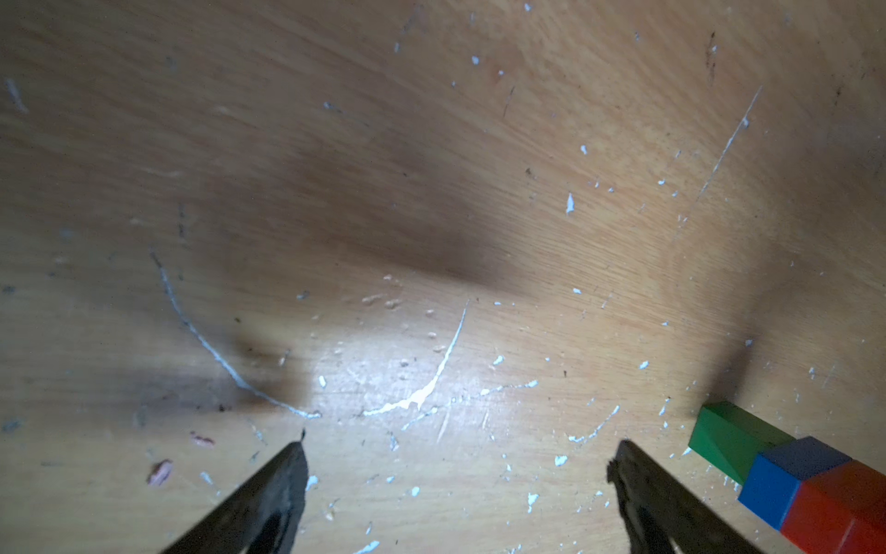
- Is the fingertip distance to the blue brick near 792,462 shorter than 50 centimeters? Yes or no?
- yes
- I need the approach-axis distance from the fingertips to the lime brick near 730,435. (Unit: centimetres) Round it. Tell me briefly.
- 7 centimeters ahead.
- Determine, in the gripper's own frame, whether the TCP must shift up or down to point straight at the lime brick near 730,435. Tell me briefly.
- Go down.
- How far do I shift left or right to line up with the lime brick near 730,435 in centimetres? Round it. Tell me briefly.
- I'd say 18 centimeters to the right.
